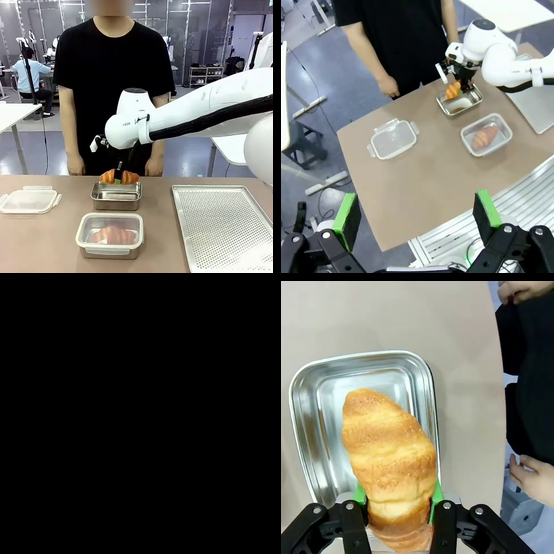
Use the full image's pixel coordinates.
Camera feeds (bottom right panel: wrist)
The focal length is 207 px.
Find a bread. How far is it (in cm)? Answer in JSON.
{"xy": [387, 451], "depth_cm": 10.6}
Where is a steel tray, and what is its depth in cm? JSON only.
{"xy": [307, 429], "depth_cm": 18.5}
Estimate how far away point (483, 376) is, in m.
0.237
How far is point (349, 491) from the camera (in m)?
0.238
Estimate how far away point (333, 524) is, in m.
0.092
